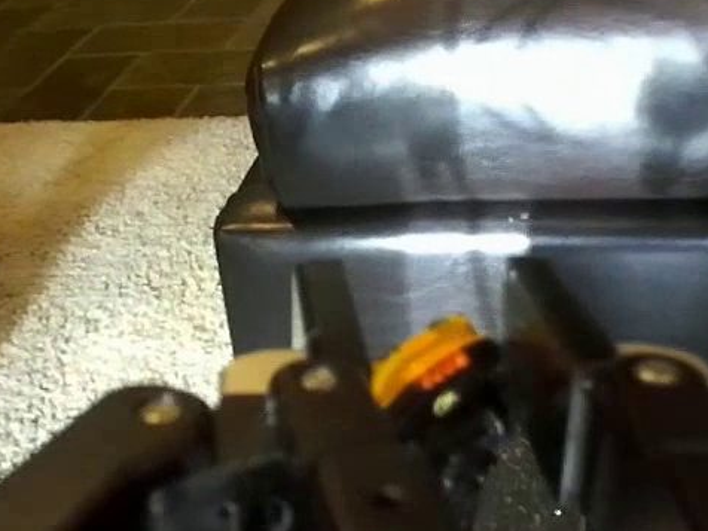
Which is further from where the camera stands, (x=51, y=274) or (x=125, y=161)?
(x=125, y=161)

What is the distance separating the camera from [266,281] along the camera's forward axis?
730mm

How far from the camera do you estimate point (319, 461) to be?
10.6cm

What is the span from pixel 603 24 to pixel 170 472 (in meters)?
0.558

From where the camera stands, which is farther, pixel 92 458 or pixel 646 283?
pixel 646 283

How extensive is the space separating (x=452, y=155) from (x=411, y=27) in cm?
8.1

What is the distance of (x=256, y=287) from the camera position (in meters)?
0.735

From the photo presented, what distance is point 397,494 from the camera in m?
0.101

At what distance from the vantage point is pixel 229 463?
0.400ft

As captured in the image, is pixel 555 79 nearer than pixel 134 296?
Yes

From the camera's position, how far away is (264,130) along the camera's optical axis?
0.678 metres

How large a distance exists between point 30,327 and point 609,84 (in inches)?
28.23

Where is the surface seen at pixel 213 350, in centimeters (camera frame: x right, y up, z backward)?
(-14.0, -8.3, -107.0)

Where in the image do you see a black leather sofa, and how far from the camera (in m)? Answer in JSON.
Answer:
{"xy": [699, 72], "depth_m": 0.620}

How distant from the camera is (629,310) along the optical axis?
2.271ft

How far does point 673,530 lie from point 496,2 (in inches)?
22.37

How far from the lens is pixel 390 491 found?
101 mm

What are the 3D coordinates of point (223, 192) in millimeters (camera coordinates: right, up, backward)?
(-164, 91, -1352)
